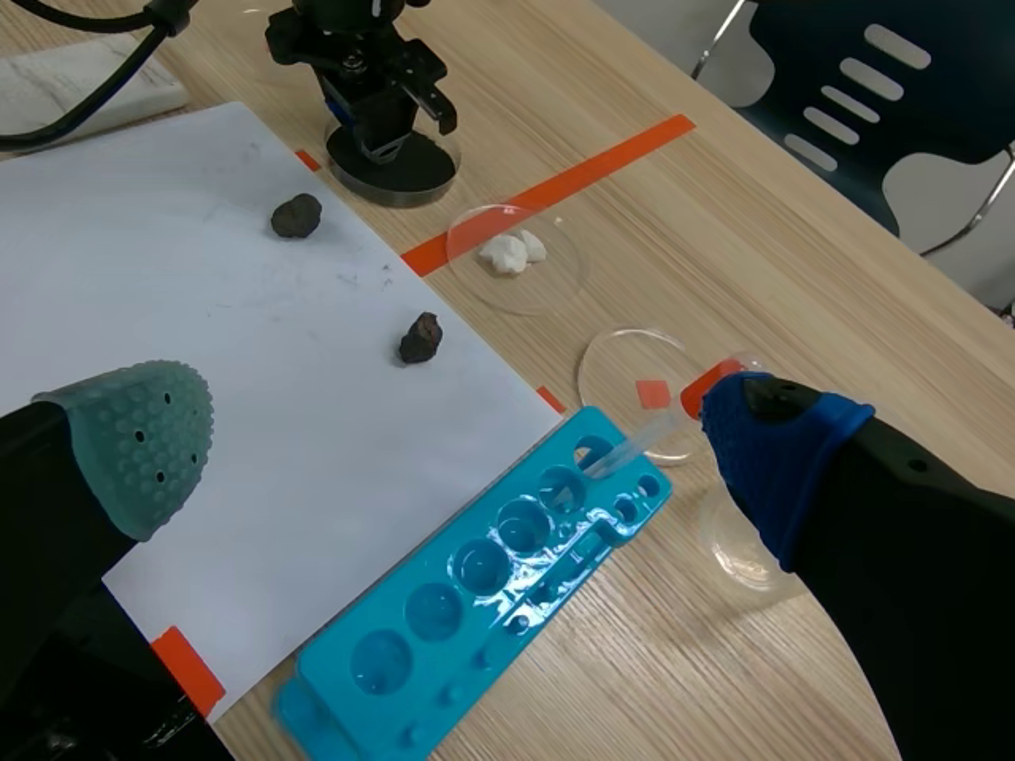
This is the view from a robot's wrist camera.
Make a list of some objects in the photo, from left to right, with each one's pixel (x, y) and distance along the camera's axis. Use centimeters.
1. white marble slab: [37, 89], 34.3 cm
2. dark rock: [297, 217], 34.3 cm
3. white paper sheet: [356, 413], 31.1 cm
4. blue test tube rack: [389, 679], 20.7 cm
5. dark rock: [422, 340], 32.4 cm
6. clear petri dish: [425, 167], 40.7 cm
7. white cotton ball: [508, 254], 37.8 cm
8. white cotton ball: [536, 251], 39.4 cm
9. clear petri dish: [547, 286], 38.9 cm
10. clear petri dish: [631, 374], 37.2 cm
11. clear petri dish: [736, 546], 32.9 cm
12. black chair: [858, 87], 91.7 cm

